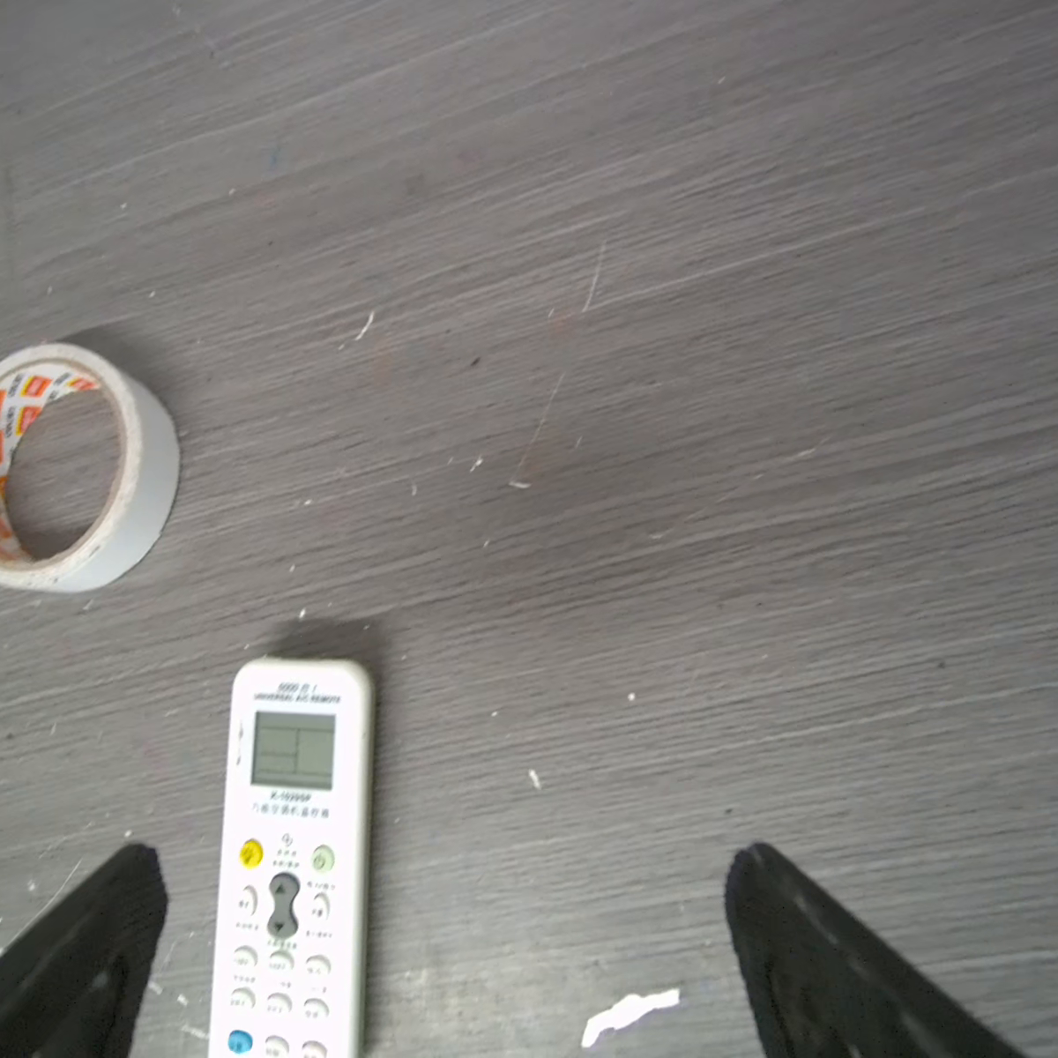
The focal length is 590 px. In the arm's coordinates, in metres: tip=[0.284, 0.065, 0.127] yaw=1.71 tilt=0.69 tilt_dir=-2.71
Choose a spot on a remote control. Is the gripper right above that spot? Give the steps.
Remote control: at (301, 711)
Where the gripper would land: (519, 755)
Gap right in the image ~ -0.072 m
Gap up in the image ~ 0.015 m
Image right, in the arm's axes = (cos(yaw), sin(yaw)) = (cos(1.71), sin(1.71)) = (-0.139, 0.990)
Image up, in the arm's axes = (-sin(yaw), cos(yaw)) = (-0.990, -0.139)
Move = gap right * image right + gap up * image up = -0.072 * (-0.139, 0.990) + 0.015 * (-0.990, -0.139) = (-0.005, -0.073) m
Goal = tip + move = (0.284, 0.065) + (-0.005, -0.073) = (0.279, -0.008) m
Distance to move = sqrt((-0.005)**2 + (-0.073)**2) = 0.073 m
Lined up (within 0.02 m)? 0.073 >= 0.02, so no
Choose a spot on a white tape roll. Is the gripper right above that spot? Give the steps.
White tape roll: at (37, 376)
Where the gripper would land: (519, 755)
Gap right in the image ~ -0.194 m
Gap up in the image ~ 0.139 m
Image right, in the arm's axes = (cos(yaw), sin(yaw)) = (cos(1.71), sin(1.71)) = (-0.139, 0.990)
Image up, in the arm's axes = (-sin(yaw), cos(yaw)) = (-0.990, -0.139)
Move = gap right * image right + gap up * image up = -0.194 * (-0.139, 0.990) + 0.139 * (-0.990, -0.139) = (-0.111, -0.211) m
Goal = tip + move = (0.284, 0.065) + (-0.111, -0.211) = (0.173, -0.146) m
Distance to move = sqrt((-0.111)**2 + (-0.211)**2) = 0.238 m
Lined up (within 0.02 m)? 0.238 >= 0.02, so no
